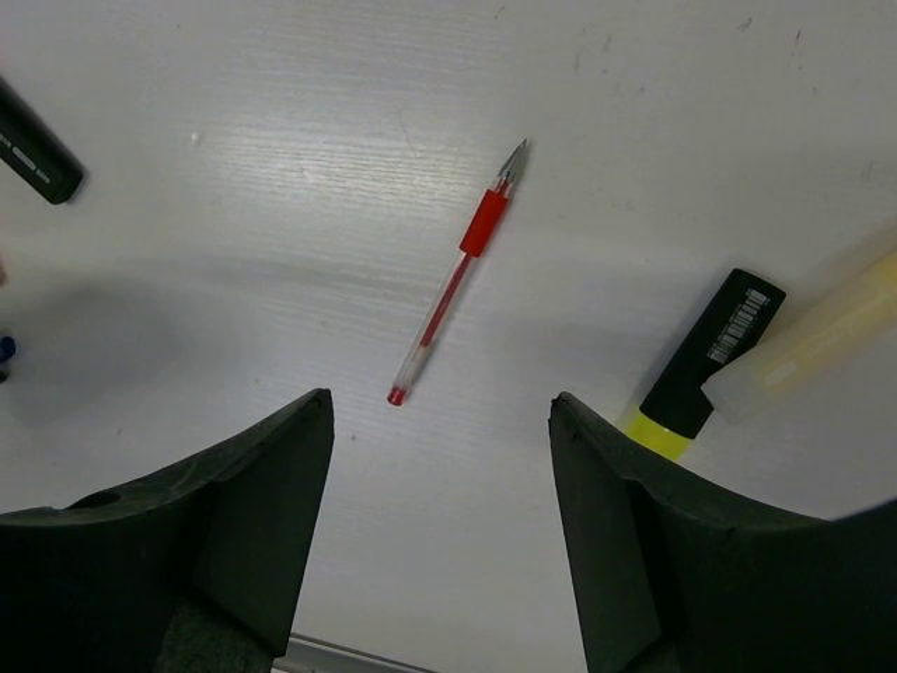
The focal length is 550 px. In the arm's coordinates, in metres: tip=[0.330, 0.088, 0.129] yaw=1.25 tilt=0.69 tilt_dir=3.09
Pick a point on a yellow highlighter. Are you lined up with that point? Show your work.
Yellow highlighter: at (858, 311)
Spot straight below the gripper: (501, 323)
Offset right in the picture ≈ 0.139 m
Offset up in the picture ≈ 0.015 m
Picture right, in the arm's axes = (cos(yaw), sin(yaw)) = (cos(1.25), sin(1.25)) = (0.315, 0.949)
Picture up, in the arm's axes = (-sin(yaw), cos(yaw)) = (-0.949, 0.315)
Move = offset right × picture right + offset up × picture up = 0.139 × (0.315, 0.949) + 0.015 × (-0.949, 0.315) = (0.030, 0.137) m
Goal = tip + move = (0.330, 0.088) + (0.030, 0.137) = (0.360, 0.225) m
Distance to move = √(0.030² + 0.137²) = 0.140 m
Lined up (within 0.02 m)? 0.140 ≥ 0.02, so no
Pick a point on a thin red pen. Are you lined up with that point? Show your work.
Thin red pen: at (496, 199)
Spot straight below the gripper: (501, 323)
Offset right in the picture ≈ -0.002 m
Offset up in the picture ≈ 0.056 m
Picture right, in the arm's axes = (cos(yaw), sin(yaw)) = (cos(1.25), sin(1.25)) = (0.315, 0.949)
Picture up, in the arm's axes = (-sin(yaw), cos(yaw)) = (-0.949, 0.315)
Move = offset right × picture right + offset up × picture up = -0.002 × (0.315, 0.949) + 0.056 × (-0.949, 0.315) = (-0.054, 0.016) m
Goal = tip + move = (0.330, 0.088) + (-0.054, 0.016) = (0.276, 0.104) m
Distance to move = √((-0.054)² + 0.016²) = 0.056 m
Lined up (within 0.02 m)? 0.056 ≥ 0.02, so no
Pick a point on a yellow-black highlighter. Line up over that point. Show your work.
Yellow-black highlighter: at (674, 412)
Spot straight below the gripper: (501, 323)
Offset right in the picture ≈ 0.077 m
Offset up in the picture ≈ -0.033 m
Picture right, in the arm's axes = (cos(yaw), sin(yaw)) = (cos(1.25), sin(1.25)) = (0.315, 0.949)
Picture up, in the arm's axes = (-sin(yaw), cos(yaw)) = (-0.949, 0.315)
Move = offset right × picture right + offset up × picture up = 0.077 × (0.315, 0.949) + (-0.033) × (-0.949, 0.315) = (0.056, 0.063) m
Goal = tip + move = (0.330, 0.088) + (0.056, 0.063) = (0.386, 0.151) m
Distance to move = √(0.056² + 0.063²) = 0.084 m
Lined up already (within 0.02 m)? 0.084 ≥ 0.02, so no
